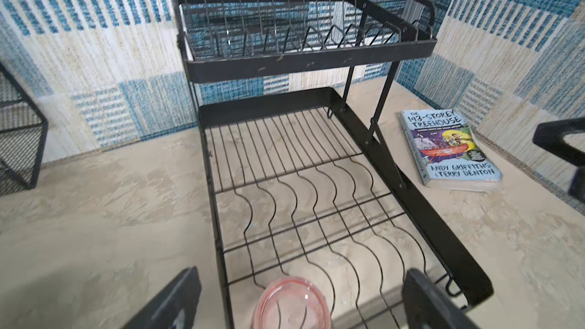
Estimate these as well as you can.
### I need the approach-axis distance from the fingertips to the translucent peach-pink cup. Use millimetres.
47 mm

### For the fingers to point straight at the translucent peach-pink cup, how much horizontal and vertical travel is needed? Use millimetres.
left by 10 mm; down by 114 mm

